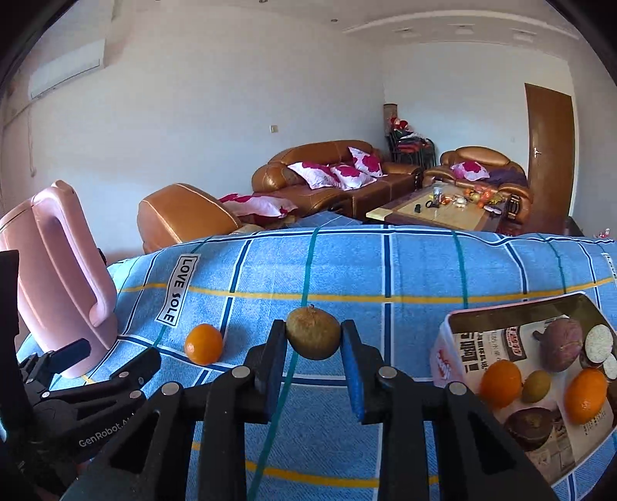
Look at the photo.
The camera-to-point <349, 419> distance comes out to 140mm.
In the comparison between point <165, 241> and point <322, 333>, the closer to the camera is point <322, 333>.
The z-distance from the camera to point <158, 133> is 1529mm.
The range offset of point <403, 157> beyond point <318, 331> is 3222mm.
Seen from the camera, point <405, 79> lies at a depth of 3016mm.
